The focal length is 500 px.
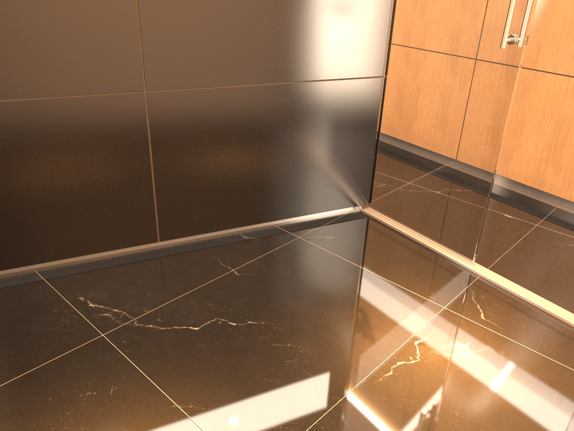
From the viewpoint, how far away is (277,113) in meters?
2.90

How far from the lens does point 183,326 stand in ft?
7.66

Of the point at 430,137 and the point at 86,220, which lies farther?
the point at 430,137

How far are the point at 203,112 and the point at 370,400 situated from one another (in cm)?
168

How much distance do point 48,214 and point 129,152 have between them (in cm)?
52

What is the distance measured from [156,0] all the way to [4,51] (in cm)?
72

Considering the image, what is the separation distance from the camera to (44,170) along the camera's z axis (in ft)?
8.13

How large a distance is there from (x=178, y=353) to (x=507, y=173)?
9.67 ft

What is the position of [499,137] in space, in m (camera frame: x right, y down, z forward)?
(1.10, -0.40, 2.56)

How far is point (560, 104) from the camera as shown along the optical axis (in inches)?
136

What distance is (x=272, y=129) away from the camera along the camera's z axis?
2928 mm

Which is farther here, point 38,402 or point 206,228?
point 206,228

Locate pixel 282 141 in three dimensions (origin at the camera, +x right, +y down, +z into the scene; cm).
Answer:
(-3, -44, 299)

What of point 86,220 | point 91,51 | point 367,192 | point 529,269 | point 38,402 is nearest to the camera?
point 38,402

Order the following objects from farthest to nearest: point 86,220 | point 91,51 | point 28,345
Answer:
point 86,220 > point 91,51 > point 28,345

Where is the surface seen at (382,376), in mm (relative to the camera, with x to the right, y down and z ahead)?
(402, 678, 2090)

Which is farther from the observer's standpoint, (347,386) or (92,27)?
(92,27)

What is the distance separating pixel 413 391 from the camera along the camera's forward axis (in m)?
2.02

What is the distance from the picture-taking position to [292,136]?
3007 mm

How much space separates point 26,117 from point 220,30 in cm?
104

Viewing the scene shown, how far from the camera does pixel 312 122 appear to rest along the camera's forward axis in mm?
3023

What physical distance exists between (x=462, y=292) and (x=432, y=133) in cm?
92

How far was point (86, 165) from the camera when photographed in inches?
101
